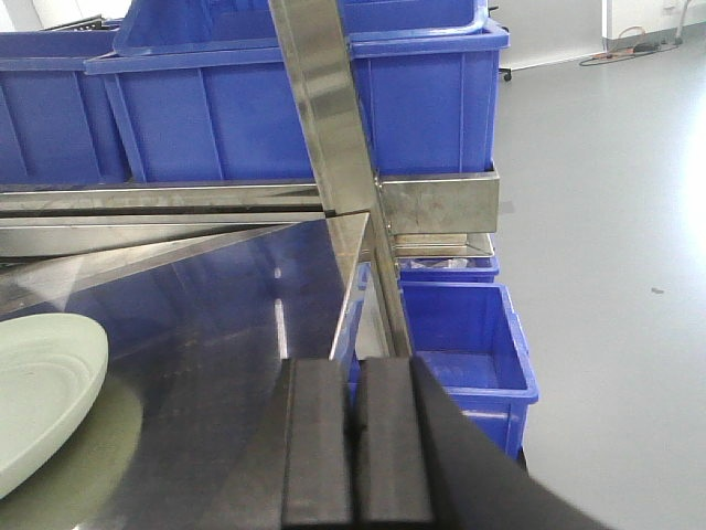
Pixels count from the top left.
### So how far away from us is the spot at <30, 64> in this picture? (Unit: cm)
70.0 cm.

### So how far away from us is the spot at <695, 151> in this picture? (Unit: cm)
268.3 cm.

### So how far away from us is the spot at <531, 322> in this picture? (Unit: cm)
172.3 cm.

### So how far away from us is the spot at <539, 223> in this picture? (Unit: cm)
234.3 cm.

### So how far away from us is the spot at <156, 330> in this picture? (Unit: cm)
45.2 cm.

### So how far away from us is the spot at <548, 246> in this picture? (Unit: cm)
214.4 cm.

